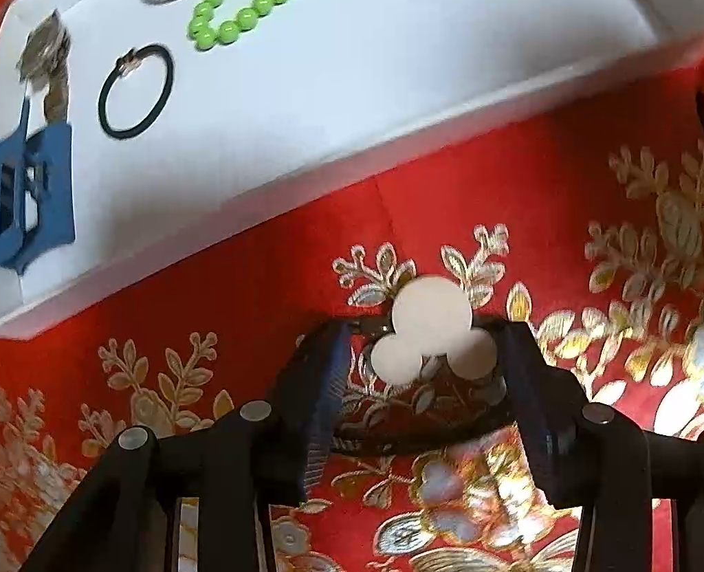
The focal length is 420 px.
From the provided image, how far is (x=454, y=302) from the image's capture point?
123 mm

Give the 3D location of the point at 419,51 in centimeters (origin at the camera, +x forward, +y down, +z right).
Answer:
(14.1, -8.8, 2.3)

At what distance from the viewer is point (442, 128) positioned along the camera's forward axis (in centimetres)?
11.5

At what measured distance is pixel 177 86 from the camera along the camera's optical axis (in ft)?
0.510

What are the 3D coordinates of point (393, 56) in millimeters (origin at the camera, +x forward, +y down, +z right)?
(142, -86, 13)

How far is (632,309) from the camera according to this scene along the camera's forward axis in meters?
0.119

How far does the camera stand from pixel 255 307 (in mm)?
140

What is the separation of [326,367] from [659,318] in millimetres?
111

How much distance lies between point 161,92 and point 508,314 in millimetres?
164

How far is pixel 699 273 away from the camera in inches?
4.55

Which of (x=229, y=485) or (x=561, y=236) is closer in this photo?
(x=229, y=485)

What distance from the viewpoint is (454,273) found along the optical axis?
13.1 cm

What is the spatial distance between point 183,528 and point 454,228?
0.493ft

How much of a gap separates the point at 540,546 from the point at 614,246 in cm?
10.8

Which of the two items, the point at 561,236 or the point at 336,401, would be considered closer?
the point at 336,401

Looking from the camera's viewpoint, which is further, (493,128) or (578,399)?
(493,128)

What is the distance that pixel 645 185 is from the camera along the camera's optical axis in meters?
0.123

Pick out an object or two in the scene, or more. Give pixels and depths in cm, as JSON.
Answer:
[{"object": "white three-lobed pendant", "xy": [430, 341], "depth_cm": 12.4}]
